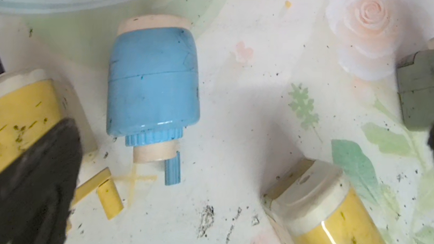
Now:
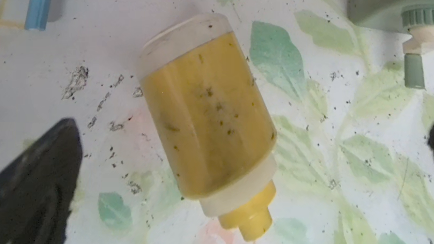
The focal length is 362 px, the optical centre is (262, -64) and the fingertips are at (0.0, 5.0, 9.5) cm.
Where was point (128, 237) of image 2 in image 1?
out of view
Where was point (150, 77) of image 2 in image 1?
[306, 235]
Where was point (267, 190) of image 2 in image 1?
out of view
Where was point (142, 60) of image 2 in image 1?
[298, 221]
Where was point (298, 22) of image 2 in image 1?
[365, 134]
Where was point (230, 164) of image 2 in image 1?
out of view
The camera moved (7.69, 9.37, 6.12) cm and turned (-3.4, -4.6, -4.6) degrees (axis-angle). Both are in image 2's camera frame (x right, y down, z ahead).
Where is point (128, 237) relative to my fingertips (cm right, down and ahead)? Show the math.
Match in image 1: out of view, so can't triangulate
Depth by eye ≈ 19.4 cm
Right of the camera ≈ -7.2 cm
Down from the camera ≈ 15.2 cm
From the fingertips = (right, down, depth) − fingertips = (-7.2, 15.2, 19.4) − (0.0, 5.0, 9.5) = (-7.2, 10.2, 9.9) cm
Would the fingertips close on that exact spot? no
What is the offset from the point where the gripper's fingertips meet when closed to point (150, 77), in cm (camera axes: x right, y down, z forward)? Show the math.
Match in image 1: (306, 235)
Lens distortion: small
Without the rotation = (306, 235) rotated by (3.4, 4.6, 4.6) degrees = (311, 207)
Shift in x = 311 − 150 = 161 px
Pixels from centre = 311 − 262 = 49 px
Depth = (focal length × move right − pixels from centre × move ahead) / shift = (362 × 7.69 − 49 × 6.12) / 161 = (2783.78 − 299.88) / 161 = 2483.9 / 161 = 15.4 cm
Right of the camera ≈ -4.8 cm
Down from the camera ≈ 5.6 cm
From the fingertips = (right, down, depth) − fingertips = (-4.8, 5.6, 15.4) − (0.0, 5.0, 9.5) = (-4.8, 0.6, 5.9) cm
Would the fingertips close on that exact spot? no
